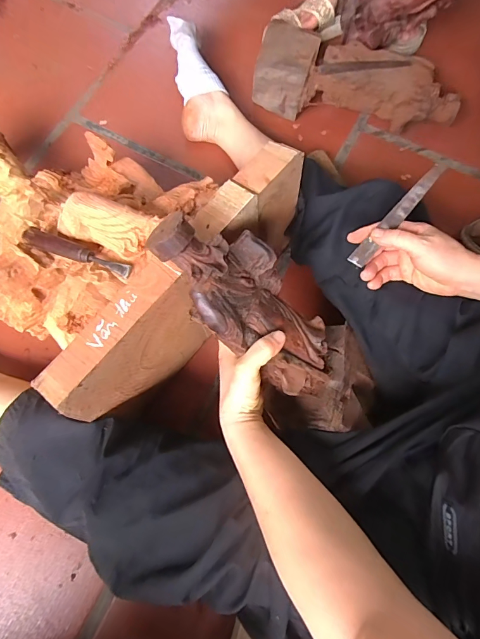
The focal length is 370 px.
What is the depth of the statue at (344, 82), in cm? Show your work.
Edge pixels: (256, 61), (457, 114)
Physical span: about 39.7 cm
Span in pixels = sqrt((457 - 256)^2 + (114 - 61)^2) = 208 px
Distance from the camera = focal length * physical span / span in pixels = 370 * 39.7 / 208 = 70.6 cm
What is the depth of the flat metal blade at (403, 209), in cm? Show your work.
Edge pixels: (442, 163), (353, 264)
Physical span: about 15.8 cm
Span in pixels = sqrt((442 - 353)^2 + (264 - 163)^2) = 135 px
Distance from the camera = focal length * physical span / span in pixels = 370 * 15.8 / 135 = 43.3 cm
